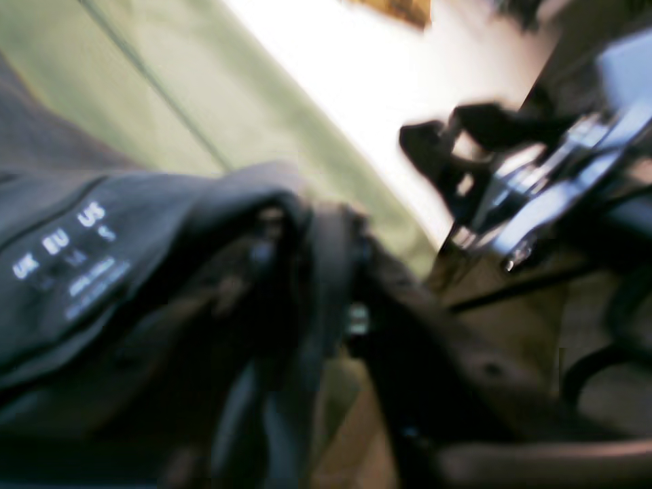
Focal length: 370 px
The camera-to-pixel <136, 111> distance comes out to 302 millimetres.
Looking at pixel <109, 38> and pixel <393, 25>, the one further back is pixel <393, 25>.
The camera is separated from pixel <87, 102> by 282 millimetres.
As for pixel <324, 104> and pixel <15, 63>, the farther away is pixel <324, 104>.
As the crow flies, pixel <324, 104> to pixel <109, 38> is 236 millimetres.
